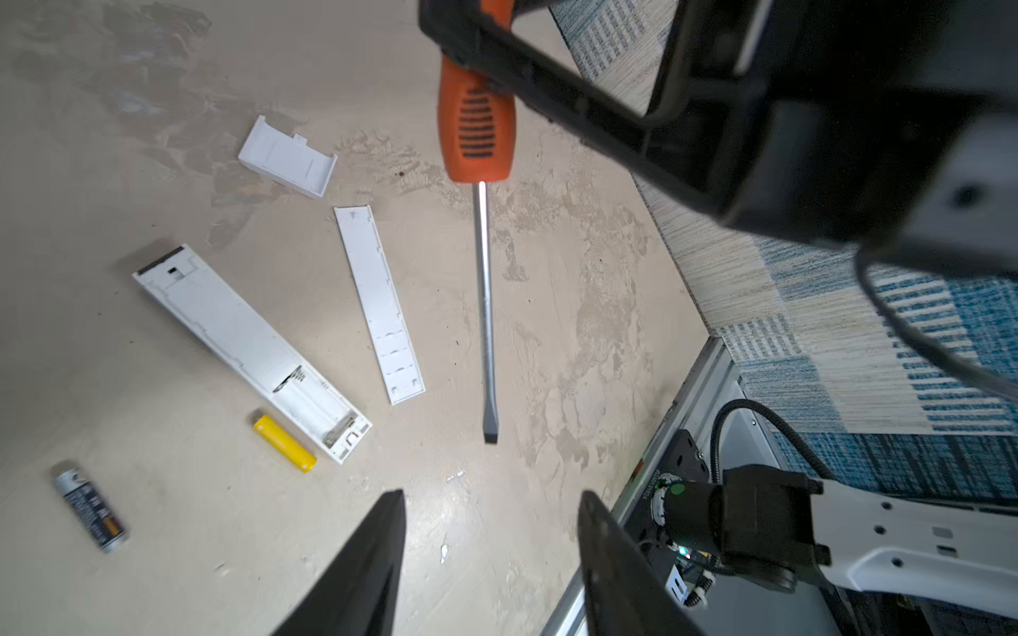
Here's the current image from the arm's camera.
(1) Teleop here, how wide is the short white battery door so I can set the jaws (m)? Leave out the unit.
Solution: 0.041
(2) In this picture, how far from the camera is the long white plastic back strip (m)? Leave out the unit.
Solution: 0.282
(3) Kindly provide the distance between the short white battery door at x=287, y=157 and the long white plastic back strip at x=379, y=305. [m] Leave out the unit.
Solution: 0.125
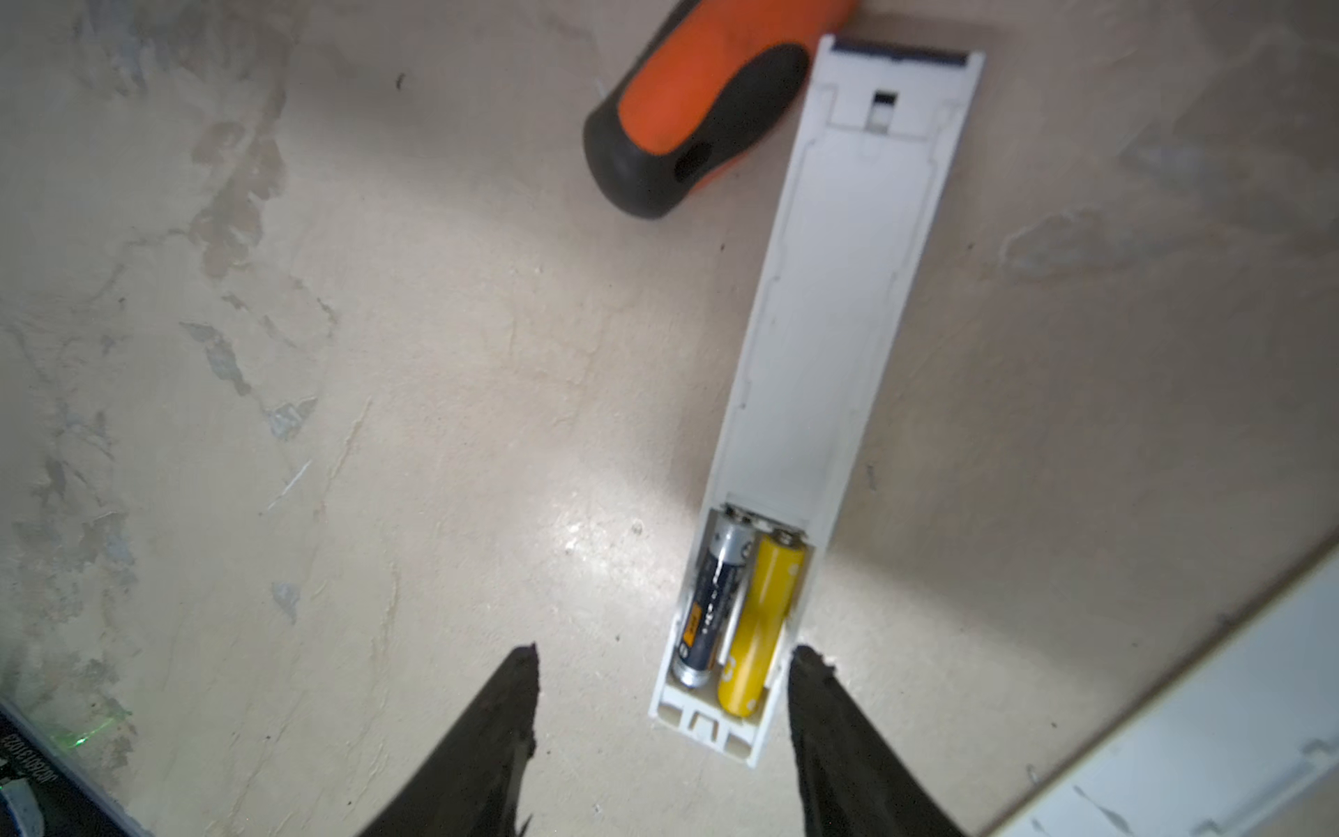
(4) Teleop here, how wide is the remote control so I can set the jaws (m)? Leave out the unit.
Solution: 0.029
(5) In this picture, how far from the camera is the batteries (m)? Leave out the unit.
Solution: 0.109
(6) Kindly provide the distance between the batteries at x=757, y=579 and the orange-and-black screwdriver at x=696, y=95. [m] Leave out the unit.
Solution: 0.098
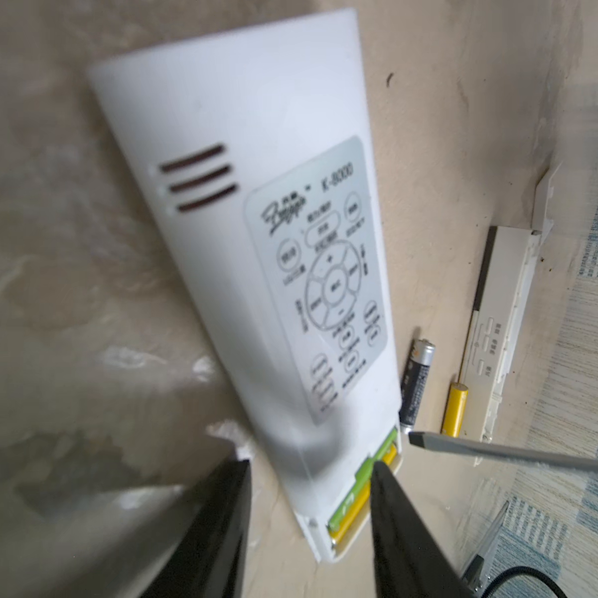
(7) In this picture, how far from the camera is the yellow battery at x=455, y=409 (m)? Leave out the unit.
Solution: 0.217
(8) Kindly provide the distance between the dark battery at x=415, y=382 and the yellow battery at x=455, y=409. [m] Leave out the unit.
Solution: 0.081
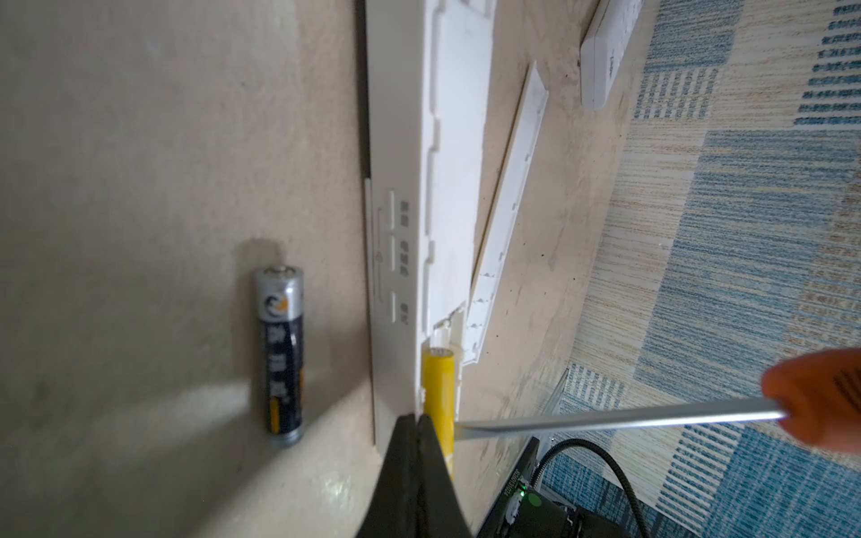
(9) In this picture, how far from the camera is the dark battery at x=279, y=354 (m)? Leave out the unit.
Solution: 0.068
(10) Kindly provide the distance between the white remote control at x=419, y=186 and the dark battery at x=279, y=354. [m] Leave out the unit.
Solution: 0.048
